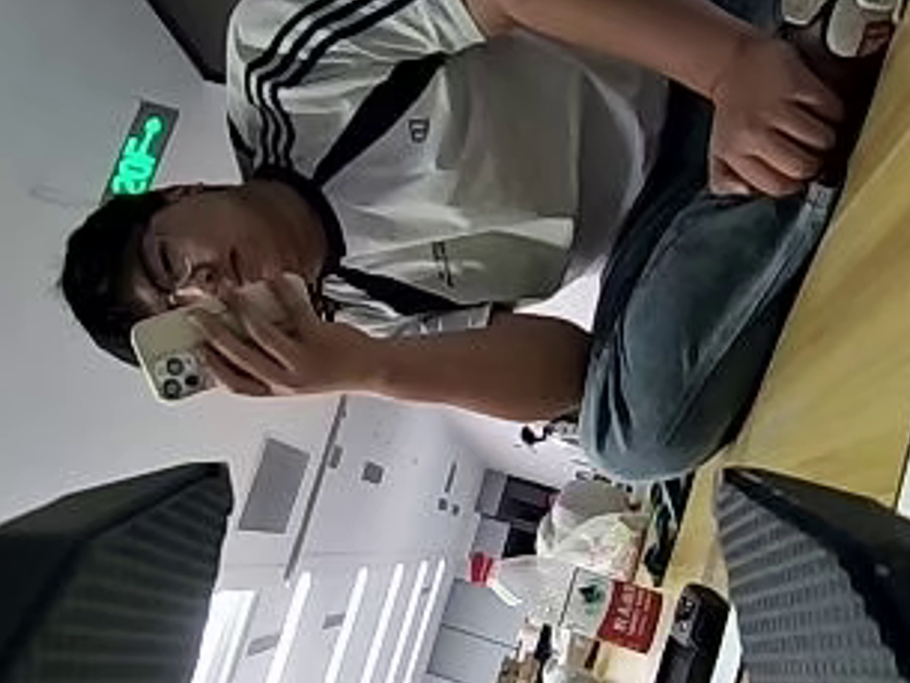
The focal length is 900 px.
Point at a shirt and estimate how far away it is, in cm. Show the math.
Pixel: (499, 186)
Endpoints: (243, 0), (594, 267)
Size in pixels = √((594 − 243)² + (267 − 0)²) = 441 px
Physical size ≈ 47.5 cm
Distance = focal length × physical size / size in pixels = 900 × 47.5 / 441 = 96.9 cm
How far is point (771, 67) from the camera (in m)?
0.784
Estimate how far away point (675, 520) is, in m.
1.146
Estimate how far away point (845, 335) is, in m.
0.596
